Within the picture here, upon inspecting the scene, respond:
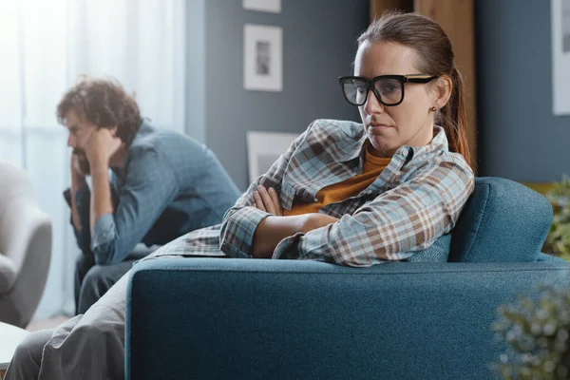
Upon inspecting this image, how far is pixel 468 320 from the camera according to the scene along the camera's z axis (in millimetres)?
1411

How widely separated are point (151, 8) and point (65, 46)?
0.59 metres

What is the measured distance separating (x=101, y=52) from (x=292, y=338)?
3524 millimetres

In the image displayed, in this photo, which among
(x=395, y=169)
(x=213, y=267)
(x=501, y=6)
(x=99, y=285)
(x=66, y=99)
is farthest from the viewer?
(x=501, y=6)

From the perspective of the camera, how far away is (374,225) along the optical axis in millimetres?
1462

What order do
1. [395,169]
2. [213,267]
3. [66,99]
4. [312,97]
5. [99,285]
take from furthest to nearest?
[312,97] → [66,99] → [99,285] → [395,169] → [213,267]

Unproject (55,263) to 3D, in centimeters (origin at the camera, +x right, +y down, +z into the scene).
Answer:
(-137, 44, 446)

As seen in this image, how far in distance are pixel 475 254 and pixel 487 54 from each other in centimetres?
302

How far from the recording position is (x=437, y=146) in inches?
66.9

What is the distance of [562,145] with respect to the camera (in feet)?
12.5

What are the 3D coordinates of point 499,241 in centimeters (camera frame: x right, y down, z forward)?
(44, 11, 155)

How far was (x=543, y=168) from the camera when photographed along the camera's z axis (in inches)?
154

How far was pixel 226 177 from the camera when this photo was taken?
10.1ft

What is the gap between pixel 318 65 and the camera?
505cm

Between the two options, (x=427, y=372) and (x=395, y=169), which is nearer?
(x=427, y=372)

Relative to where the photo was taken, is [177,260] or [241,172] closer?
[177,260]

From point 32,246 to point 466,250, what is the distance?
2197mm

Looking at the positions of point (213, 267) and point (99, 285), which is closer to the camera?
point (213, 267)

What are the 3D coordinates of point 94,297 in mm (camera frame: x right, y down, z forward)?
(-682, 386, 2674)

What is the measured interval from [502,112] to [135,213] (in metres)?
2.32

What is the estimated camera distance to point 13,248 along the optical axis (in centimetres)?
323

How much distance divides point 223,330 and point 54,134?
336cm

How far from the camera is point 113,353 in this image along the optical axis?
1530 mm
